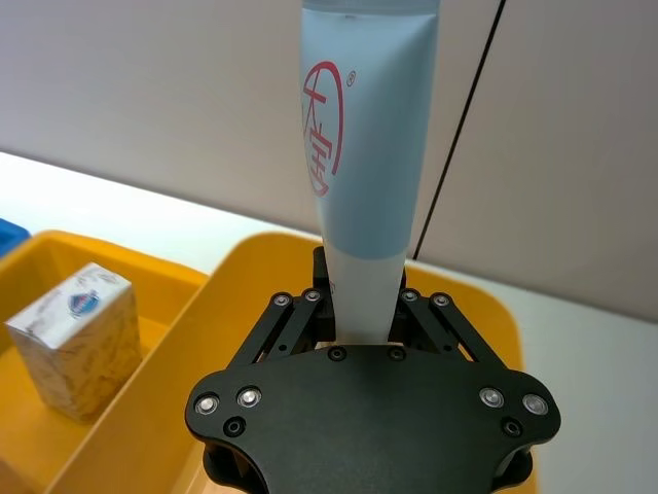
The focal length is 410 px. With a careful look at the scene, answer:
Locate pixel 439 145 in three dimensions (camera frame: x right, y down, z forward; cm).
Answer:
(9.9, -9.1, 36.6)

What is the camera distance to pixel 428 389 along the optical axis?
0.377ft

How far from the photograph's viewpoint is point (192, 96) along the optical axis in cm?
41.3

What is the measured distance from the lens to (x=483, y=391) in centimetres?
11.5

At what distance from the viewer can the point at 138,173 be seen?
494mm

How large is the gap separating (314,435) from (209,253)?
34.4cm

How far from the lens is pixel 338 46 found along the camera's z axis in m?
0.093

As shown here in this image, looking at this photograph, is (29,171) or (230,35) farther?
(29,171)

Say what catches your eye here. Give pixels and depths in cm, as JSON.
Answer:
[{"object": "held tube", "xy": [365, 135], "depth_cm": 10.0}]

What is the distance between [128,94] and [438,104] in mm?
324

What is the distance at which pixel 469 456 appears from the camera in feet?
0.322

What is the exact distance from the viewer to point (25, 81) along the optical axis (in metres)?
0.455

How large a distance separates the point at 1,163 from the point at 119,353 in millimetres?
350

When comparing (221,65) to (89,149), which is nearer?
(221,65)

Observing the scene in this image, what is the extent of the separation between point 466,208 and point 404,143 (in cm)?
31.5

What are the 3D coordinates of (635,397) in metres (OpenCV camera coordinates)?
(0.282, 0.141, 0.370)

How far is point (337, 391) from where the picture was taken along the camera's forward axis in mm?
113

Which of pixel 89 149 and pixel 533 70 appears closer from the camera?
pixel 533 70
